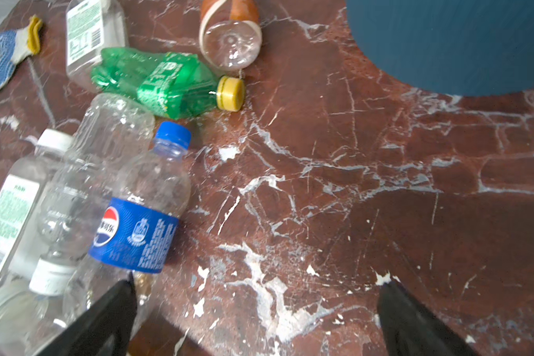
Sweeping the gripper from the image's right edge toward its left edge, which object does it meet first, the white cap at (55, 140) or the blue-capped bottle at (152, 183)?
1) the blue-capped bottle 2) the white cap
1
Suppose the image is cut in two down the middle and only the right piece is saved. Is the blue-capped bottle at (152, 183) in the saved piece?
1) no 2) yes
1
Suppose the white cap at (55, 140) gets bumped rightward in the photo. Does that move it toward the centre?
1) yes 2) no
1
